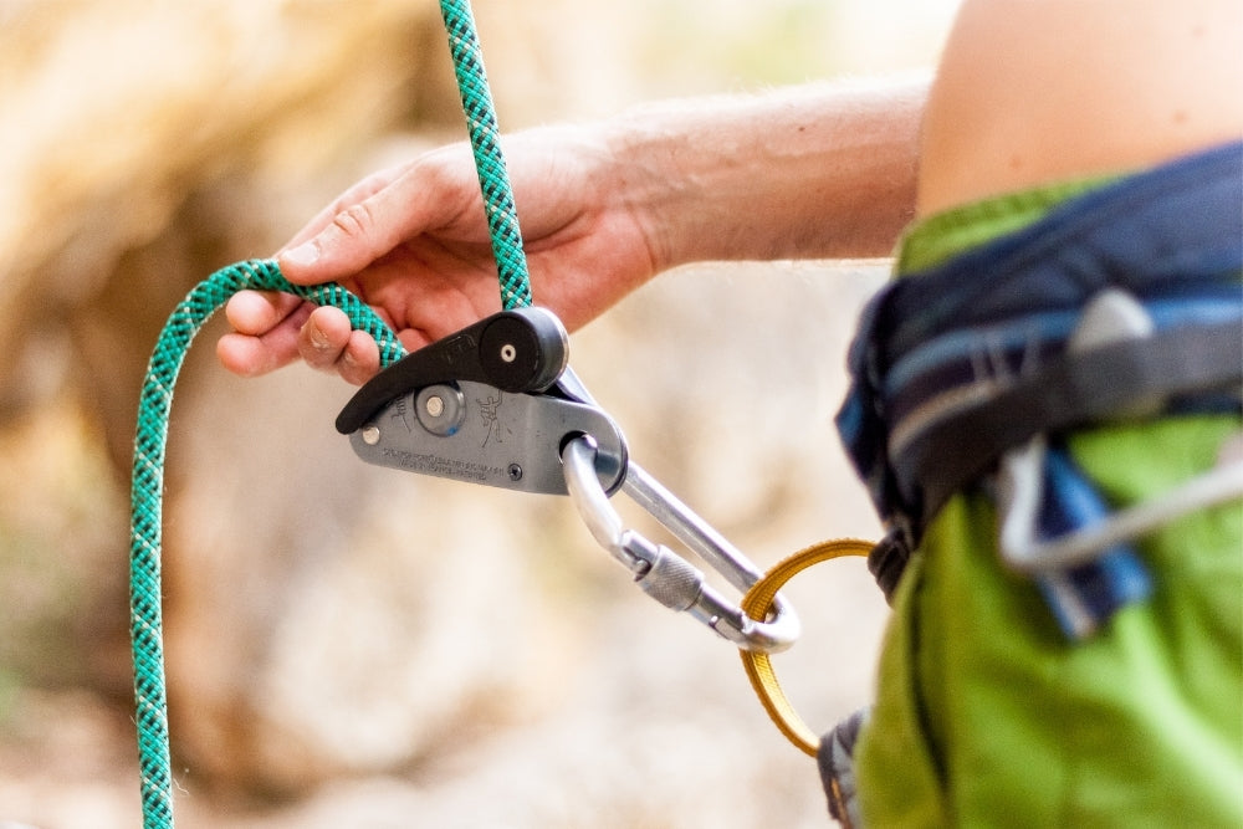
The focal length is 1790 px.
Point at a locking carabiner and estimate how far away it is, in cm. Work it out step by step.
Pixel: (665, 561)
Endpoints: (561, 456), (787, 648)
Apparent span = √((787 - 561)² + (648 - 456)²) = 297 px
True span ≈ 10.7 cm
Depth = focal length × true span / apparent span = 1790 × 10.7 / 297 = 64.5 cm
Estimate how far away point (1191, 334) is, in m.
0.481
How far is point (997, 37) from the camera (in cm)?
53.6
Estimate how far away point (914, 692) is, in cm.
51.4
